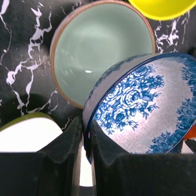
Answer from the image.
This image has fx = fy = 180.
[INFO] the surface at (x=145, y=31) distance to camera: 182 millimetres
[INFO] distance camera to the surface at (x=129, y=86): 169 millimetres
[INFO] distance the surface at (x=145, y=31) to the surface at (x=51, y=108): 185 millimetres
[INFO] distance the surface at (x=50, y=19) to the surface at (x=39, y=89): 100 millimetres
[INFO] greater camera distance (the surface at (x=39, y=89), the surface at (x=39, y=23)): The surface at (x=39, y=89)
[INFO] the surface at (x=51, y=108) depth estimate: 288 millimetres
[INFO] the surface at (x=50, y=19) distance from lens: 226 millimetres
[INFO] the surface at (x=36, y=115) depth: 241 millimetres
